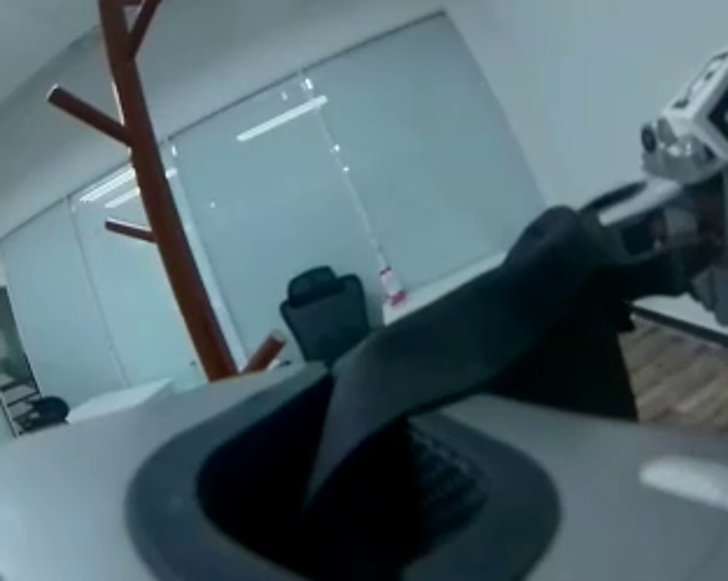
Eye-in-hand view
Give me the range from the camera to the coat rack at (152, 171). I'd estimate 32.0 cm.
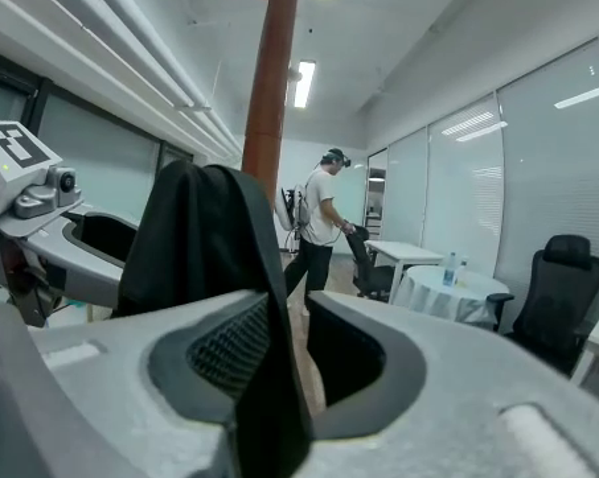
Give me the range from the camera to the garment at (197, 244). I'd estimate 10.4 cm.
